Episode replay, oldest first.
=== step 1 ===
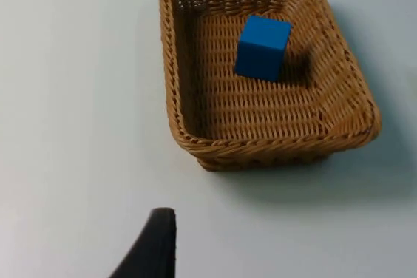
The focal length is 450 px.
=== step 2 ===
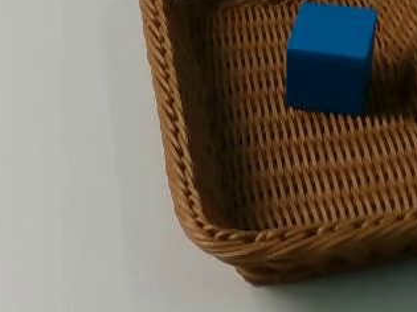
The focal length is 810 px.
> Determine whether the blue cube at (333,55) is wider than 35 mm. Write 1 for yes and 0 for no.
1
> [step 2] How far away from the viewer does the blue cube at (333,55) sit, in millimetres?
500 mm.
